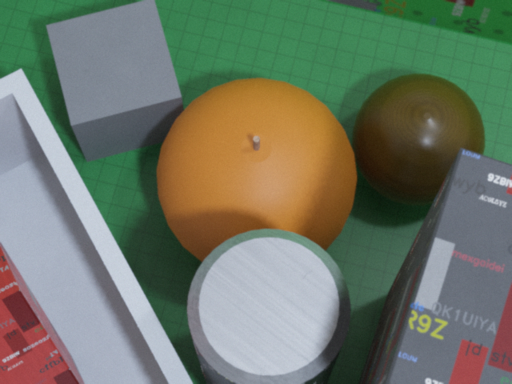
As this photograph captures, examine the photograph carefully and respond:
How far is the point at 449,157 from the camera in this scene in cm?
47.8

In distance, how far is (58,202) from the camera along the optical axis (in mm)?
522

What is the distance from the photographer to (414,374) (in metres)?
0.308

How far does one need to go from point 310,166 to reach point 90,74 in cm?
10.6

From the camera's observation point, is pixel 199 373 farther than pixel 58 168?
Yes

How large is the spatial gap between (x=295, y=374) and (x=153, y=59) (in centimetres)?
17.8

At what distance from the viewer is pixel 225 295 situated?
1.233 ft

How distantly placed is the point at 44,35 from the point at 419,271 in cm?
28.4

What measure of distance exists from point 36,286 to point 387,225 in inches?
6.19

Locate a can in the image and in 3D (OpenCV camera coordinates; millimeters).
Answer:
(268, 310), at (4, 38, 374)

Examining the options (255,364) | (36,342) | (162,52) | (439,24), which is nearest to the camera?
(255,364)

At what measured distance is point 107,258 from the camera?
1.444 ft

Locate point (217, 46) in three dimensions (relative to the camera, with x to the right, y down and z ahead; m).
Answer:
(-0.018, -0.068, 0.547)

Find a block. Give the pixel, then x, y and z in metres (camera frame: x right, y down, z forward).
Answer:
(117,78), at (-0.058, -0.048, 0.491)

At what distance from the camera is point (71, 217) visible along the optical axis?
0.520 meters

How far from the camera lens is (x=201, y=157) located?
455 millimetres

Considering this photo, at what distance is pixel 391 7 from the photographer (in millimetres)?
1135

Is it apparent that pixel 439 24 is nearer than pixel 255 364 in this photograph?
No

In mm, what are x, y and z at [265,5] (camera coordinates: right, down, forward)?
(4, -88, 553)
